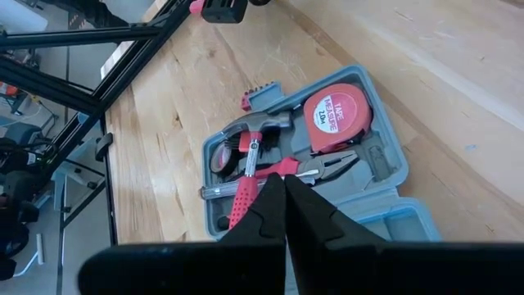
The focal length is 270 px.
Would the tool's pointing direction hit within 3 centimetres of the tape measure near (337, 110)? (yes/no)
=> No
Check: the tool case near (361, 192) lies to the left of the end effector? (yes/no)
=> No
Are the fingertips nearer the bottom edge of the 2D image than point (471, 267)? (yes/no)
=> No
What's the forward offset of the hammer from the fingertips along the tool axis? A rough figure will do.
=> 18 centimetres
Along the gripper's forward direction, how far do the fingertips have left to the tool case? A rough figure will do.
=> 9 centimetres
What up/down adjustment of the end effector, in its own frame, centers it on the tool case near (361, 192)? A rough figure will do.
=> Down by 5 centimetres
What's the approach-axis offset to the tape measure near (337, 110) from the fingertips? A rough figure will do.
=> 14 centimetres
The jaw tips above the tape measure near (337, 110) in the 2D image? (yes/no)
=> No
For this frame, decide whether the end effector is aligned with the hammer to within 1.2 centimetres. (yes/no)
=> No
